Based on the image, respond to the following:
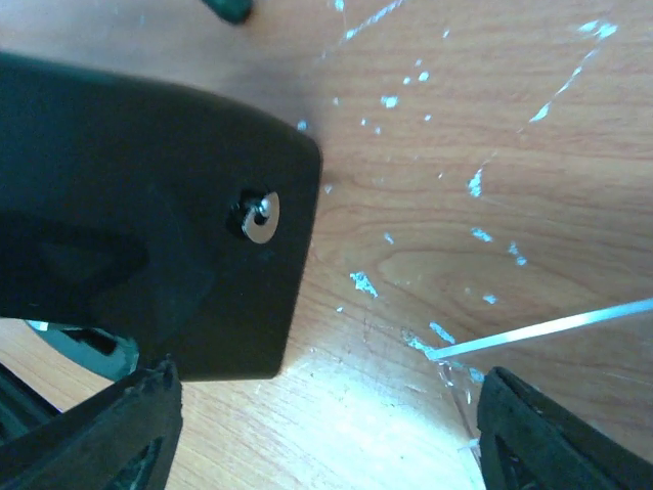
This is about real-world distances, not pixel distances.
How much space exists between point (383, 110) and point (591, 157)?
0.074 meters

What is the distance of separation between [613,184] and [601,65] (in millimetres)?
38

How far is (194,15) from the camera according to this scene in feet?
0.741

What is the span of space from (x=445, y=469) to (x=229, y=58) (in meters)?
0.207

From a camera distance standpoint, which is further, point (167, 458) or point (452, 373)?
point (452, 373)

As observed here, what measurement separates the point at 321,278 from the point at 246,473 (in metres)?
0.091

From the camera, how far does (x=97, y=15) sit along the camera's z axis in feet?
0.930

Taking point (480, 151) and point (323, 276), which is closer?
point (480, 151)

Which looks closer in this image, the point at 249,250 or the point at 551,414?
the point at 551,414

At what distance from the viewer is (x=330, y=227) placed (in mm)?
164

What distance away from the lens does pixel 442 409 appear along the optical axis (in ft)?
0.437

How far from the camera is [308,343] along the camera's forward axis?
0.163 m

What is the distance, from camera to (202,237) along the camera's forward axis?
12.4cm

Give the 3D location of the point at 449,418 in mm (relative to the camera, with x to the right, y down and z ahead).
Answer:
(41, 57, 132)

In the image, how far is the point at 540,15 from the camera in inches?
5.19

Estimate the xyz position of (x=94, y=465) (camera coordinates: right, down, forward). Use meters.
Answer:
(-0.037, 0.035, 0.063)

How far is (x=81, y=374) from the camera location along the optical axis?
0.794 ft

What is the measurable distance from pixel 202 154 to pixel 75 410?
0.076 meters

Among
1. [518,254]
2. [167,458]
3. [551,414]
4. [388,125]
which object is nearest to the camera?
[551,414]

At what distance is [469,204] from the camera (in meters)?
0.137

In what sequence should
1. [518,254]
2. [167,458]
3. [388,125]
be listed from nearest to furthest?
[167,458] → [518,254] → [388,125]

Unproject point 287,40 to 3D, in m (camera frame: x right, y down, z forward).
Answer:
(-0.019, -0.097, 0.188)

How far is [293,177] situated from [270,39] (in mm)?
87
